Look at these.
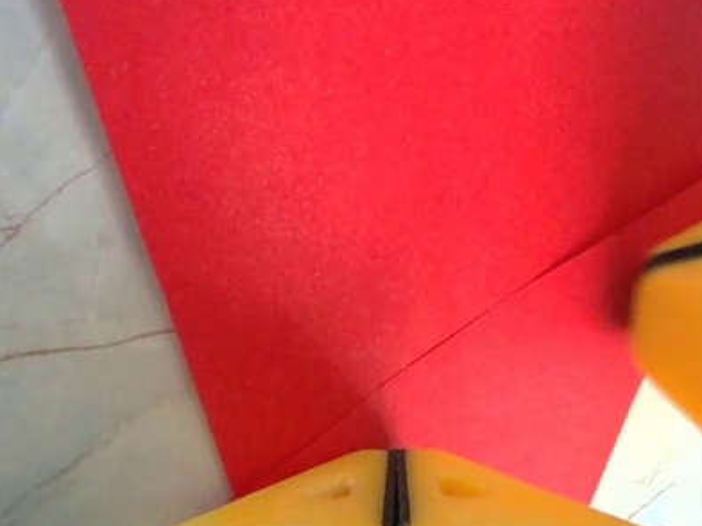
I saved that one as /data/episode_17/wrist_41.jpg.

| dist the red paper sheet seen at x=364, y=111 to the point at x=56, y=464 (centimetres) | 5.0 |
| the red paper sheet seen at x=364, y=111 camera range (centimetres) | 8.0 |
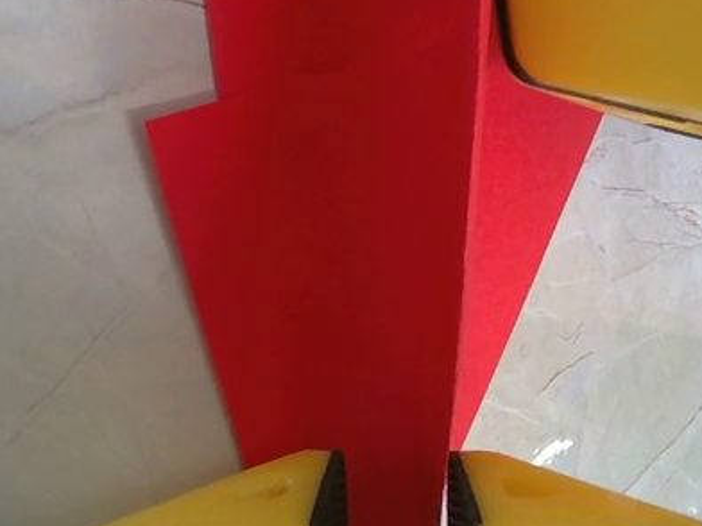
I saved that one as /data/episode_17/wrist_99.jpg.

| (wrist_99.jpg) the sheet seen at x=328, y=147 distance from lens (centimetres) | 8.2 |
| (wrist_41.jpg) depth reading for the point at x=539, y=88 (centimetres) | 9.2 |
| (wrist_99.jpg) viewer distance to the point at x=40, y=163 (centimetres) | 7.2 |
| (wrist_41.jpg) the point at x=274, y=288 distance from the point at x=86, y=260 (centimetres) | 2.0 |
